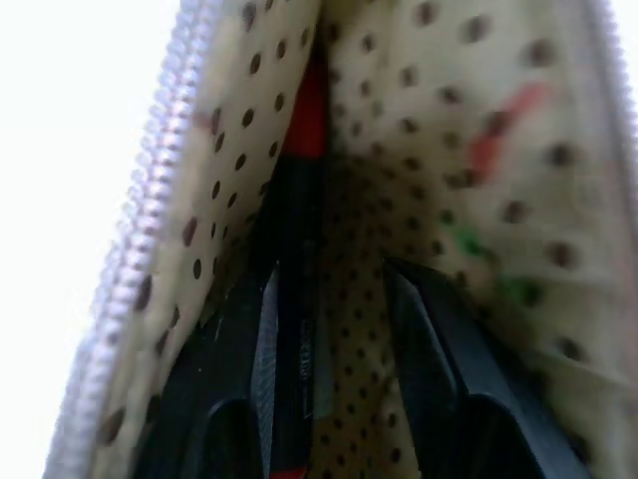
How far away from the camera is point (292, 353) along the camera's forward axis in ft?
0.340

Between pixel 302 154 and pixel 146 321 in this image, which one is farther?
pixel 302 154

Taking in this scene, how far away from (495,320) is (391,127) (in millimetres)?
46

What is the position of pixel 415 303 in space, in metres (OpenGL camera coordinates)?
(0.019, -0.012, -0.074)

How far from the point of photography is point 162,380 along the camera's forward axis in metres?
0.060

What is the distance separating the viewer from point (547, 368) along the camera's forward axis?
0.062 m

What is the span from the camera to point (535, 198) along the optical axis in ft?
0.209

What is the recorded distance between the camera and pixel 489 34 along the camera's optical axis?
0.062 metres

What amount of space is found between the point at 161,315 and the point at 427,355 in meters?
0.045

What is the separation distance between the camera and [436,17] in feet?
0.229

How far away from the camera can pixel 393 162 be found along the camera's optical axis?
0.095 metres

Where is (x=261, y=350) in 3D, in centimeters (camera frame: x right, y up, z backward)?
(-0.9, -1.9, -6.8)

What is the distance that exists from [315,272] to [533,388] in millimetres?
59

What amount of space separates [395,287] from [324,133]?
1.81 inches

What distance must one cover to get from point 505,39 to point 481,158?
0.018m

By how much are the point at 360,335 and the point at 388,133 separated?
2.28 inches

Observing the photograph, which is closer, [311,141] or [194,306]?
[194,306]

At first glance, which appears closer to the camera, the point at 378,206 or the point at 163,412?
the point at 163,412

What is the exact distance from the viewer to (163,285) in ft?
0.200

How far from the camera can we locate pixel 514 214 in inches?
2.56

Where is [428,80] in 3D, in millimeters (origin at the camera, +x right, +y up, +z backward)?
(22, 30, -75)
